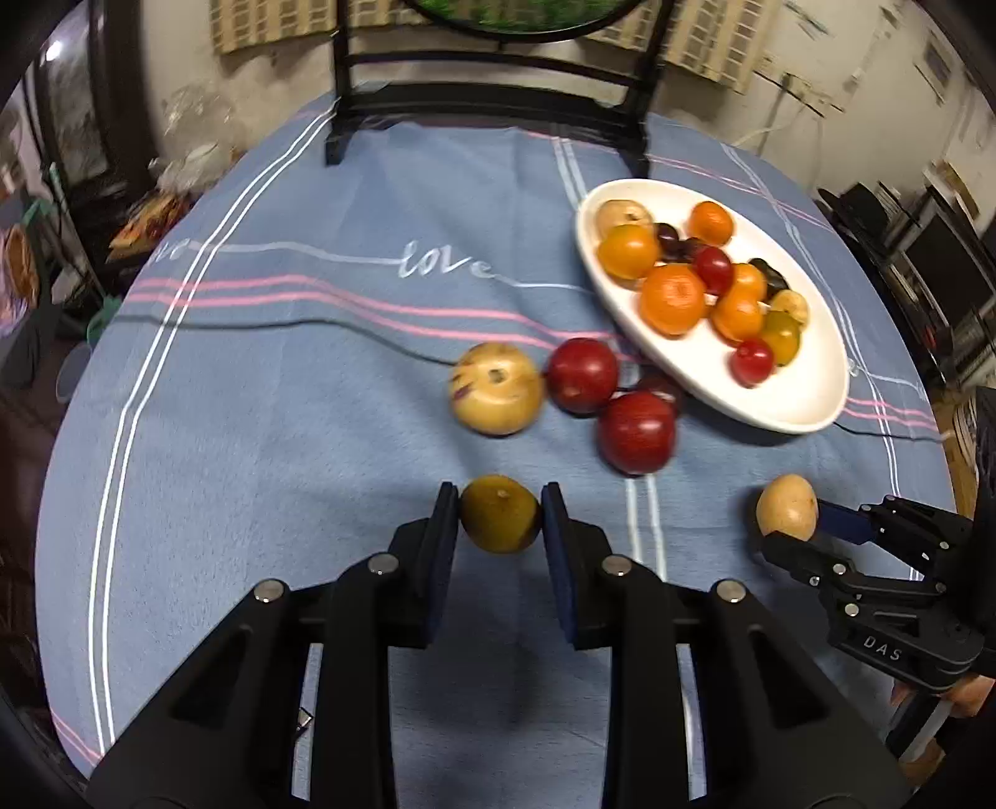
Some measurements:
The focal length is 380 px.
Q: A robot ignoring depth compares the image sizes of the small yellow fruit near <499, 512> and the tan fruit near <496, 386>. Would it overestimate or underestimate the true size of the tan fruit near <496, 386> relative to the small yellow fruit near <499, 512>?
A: underestimate
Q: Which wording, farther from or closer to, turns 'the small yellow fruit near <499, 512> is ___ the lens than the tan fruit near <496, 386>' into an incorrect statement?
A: farther from
